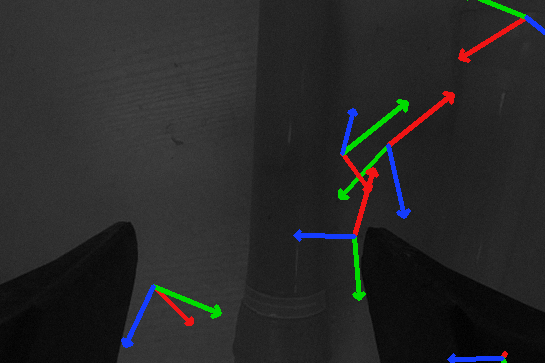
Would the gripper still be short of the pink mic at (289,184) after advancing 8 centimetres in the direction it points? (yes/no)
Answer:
No.
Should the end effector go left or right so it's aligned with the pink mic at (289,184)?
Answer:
Right.
